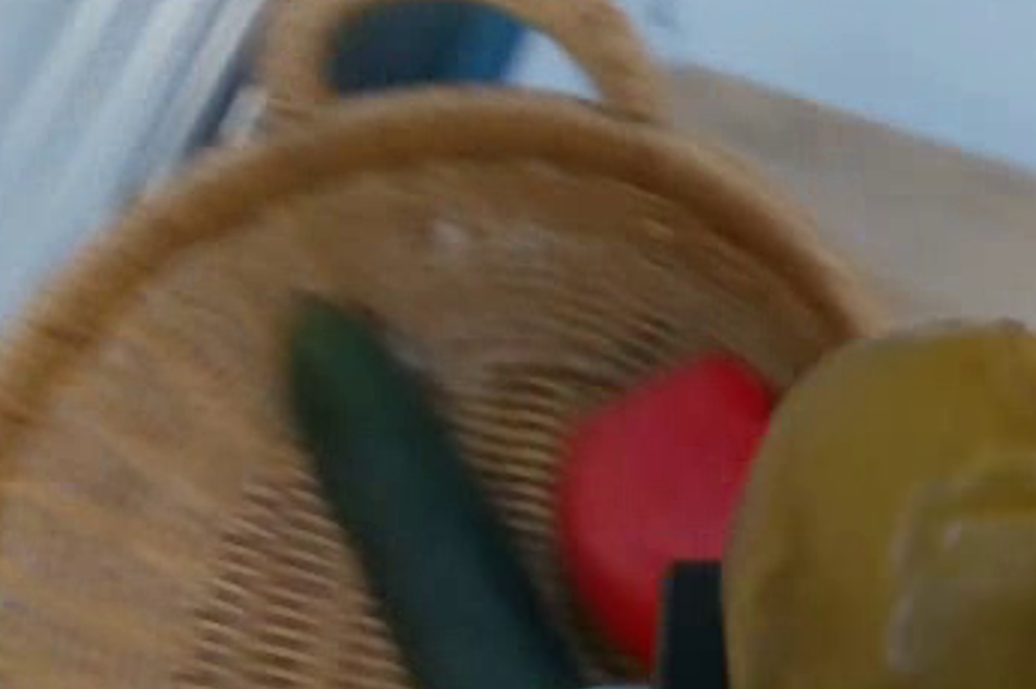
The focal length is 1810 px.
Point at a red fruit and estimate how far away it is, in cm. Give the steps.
Location: (672, 474)
Edges: (593, 635), (697, 357)
Size in pixels = √((697 − 593)² + (635 − 357)²) = 297 px
Real size ≈ 7.0 cm
Depth = focal length × real size / size in pixels = 1810 × 7.0 / 297 = 42.7 cm
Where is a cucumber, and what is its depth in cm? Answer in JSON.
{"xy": [420, 522], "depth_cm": 44.8}
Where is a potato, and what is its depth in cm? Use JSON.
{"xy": [1022, 624], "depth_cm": 13.4}
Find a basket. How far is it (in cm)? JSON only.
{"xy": [61, 612], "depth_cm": 49.0}
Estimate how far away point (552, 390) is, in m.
0.498
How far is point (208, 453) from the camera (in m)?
0.510
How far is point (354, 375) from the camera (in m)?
0.485
